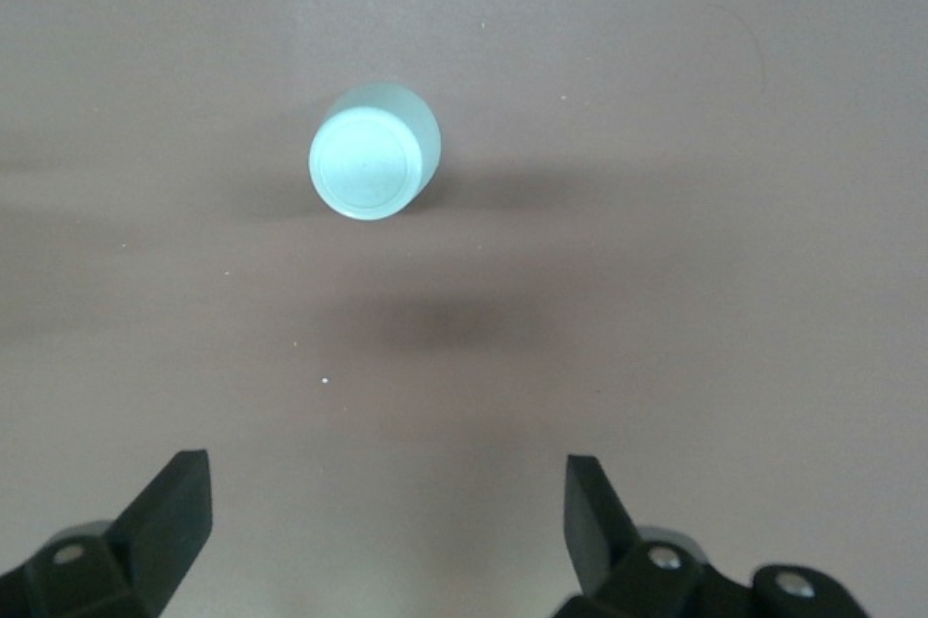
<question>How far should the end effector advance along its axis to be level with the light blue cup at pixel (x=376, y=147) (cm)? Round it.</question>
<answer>14 cm.</answer>
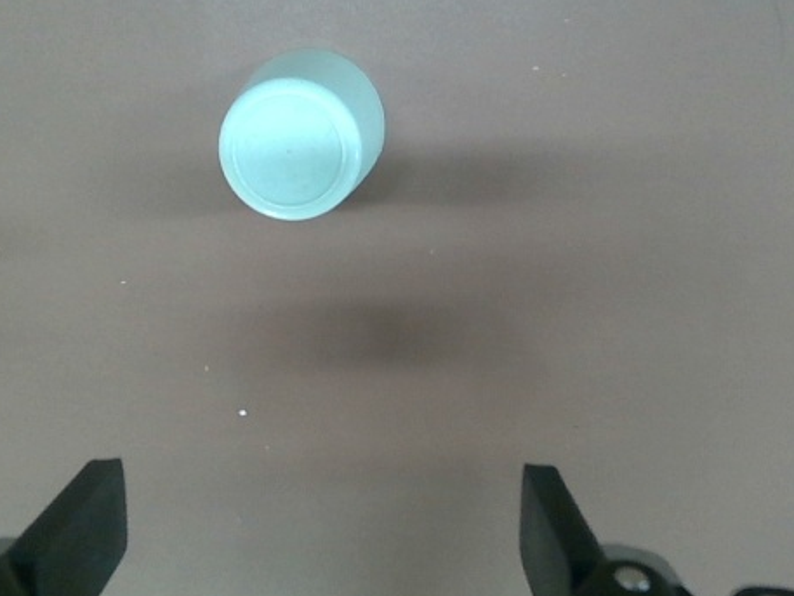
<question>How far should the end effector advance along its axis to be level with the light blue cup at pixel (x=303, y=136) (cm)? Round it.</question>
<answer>11 cm.</answer>
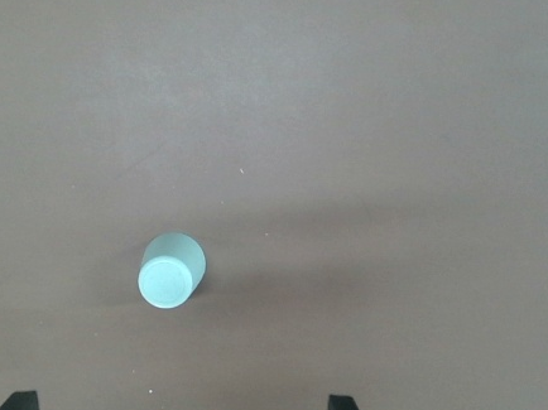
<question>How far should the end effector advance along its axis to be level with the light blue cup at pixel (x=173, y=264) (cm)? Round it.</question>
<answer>34 cm.</answer>
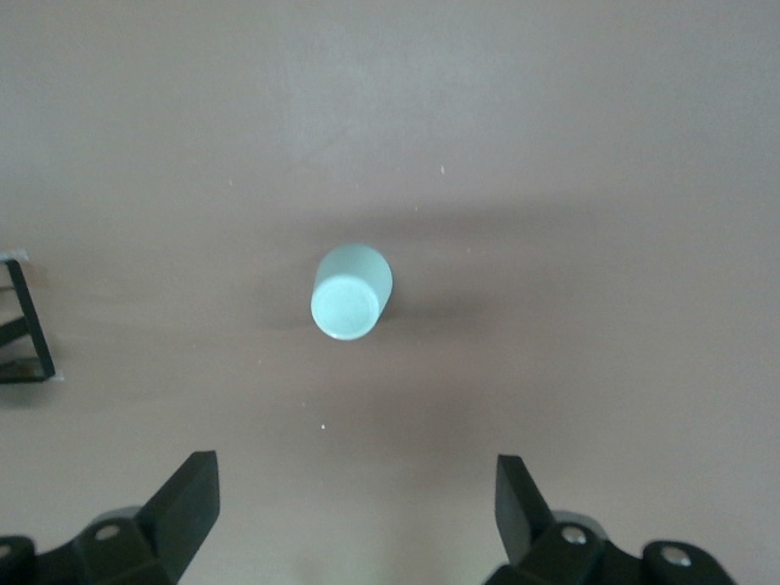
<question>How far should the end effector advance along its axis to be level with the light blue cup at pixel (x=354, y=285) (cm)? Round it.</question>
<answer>22 cm.</answer>
